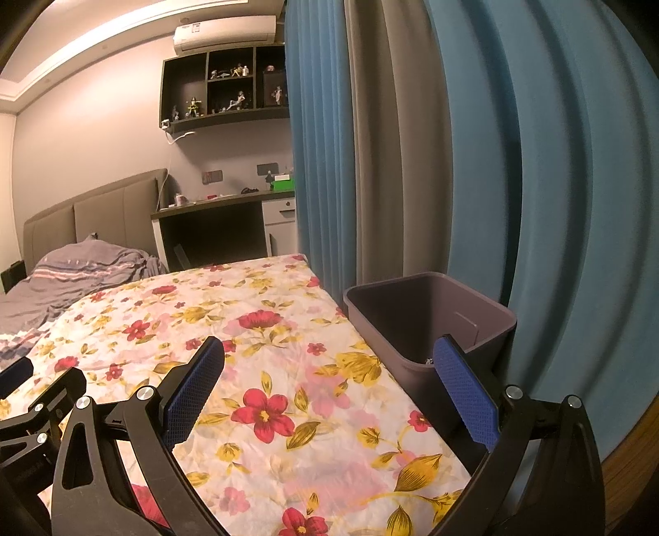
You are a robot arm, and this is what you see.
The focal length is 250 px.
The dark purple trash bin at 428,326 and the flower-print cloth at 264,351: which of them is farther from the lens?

The dark purple trash bin.

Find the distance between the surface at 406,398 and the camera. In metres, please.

0.262 metres.

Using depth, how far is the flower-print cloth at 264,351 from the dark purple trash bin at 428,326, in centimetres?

36.4 centimetres.

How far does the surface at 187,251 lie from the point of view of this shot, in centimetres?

164.7 centimetres.

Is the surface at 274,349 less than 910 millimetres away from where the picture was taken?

Yes.

